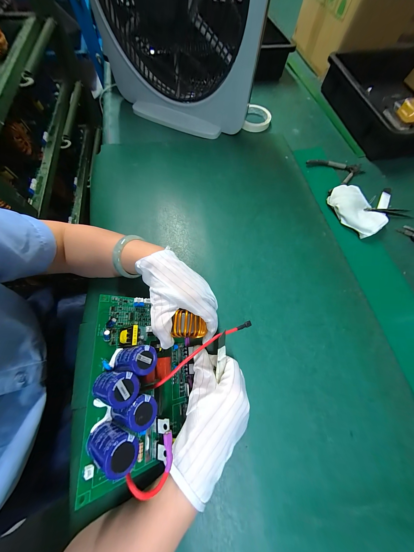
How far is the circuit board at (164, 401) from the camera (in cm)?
21.9
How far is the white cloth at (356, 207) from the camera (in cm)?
41.5
